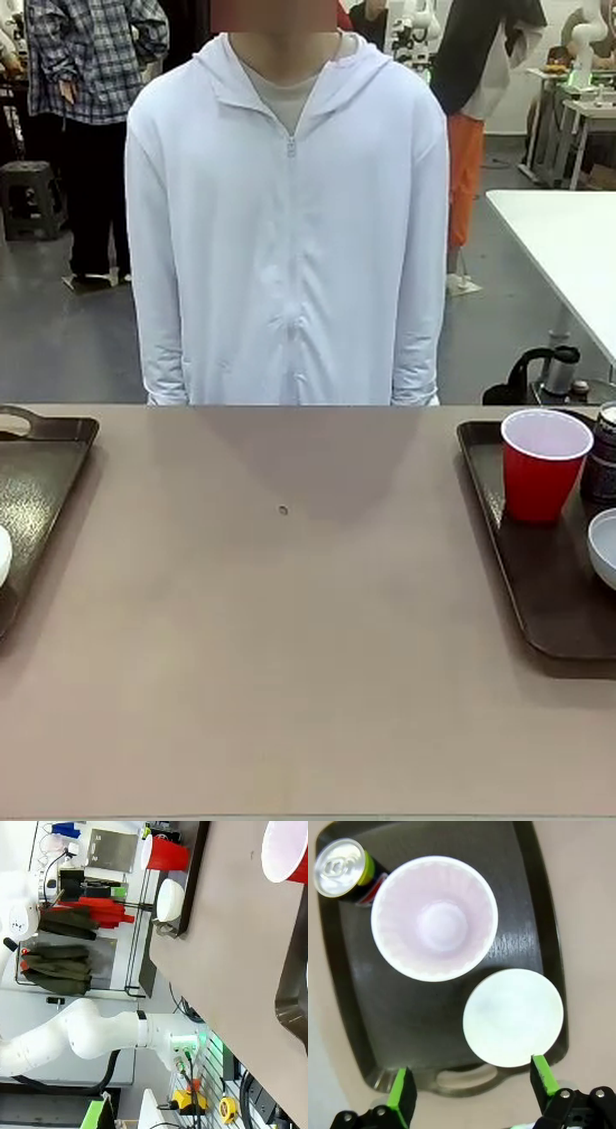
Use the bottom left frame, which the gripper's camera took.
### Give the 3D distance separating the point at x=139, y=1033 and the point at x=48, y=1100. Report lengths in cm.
Just about 470.2 cm.

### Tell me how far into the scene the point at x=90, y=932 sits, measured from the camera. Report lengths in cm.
455.7 cm.

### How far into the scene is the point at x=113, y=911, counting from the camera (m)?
It's about 4.534 m away.

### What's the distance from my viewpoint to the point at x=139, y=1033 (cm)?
Approximately 119.5 cm.

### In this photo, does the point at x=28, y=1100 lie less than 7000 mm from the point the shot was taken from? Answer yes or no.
yes

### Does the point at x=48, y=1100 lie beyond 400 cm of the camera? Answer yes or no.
yes

